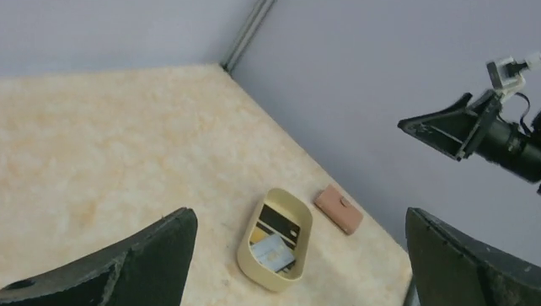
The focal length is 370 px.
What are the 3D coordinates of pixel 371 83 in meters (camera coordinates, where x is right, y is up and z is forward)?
(0.241, 0.164, 0.858)

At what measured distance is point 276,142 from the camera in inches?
33.06

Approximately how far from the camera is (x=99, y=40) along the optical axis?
650mm

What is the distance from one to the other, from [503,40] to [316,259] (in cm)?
56.8

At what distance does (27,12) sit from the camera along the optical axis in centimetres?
52.6

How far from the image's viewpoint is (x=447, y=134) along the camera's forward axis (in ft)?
1.547

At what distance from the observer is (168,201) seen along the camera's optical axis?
1.816 ft

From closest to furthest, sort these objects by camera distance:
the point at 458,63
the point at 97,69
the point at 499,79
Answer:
1. the point at 499,79
2. the point at 97,69
3. the point at 458,63

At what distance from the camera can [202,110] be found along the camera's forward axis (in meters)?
0.768

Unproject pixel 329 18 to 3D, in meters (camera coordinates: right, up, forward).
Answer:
(0.141, 0.321, 0.873)

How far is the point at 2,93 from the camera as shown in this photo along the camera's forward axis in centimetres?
53.6

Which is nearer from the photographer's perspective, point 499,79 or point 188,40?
point 499,79

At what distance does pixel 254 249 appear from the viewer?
1.840 ft

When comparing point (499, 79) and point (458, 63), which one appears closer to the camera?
point (499, 79)

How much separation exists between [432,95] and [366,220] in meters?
0.320

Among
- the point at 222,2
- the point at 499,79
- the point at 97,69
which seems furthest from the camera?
the point at 222,2

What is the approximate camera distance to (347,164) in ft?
3.089

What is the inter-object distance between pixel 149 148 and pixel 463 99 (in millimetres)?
504

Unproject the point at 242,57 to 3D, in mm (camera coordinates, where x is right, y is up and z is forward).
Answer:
(-75, 261, 1026)

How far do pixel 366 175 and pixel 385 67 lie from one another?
271mm

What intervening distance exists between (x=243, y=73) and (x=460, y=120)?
0.684m

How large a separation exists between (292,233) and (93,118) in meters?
0.377

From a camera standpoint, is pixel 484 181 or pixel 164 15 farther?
pixel 484 181
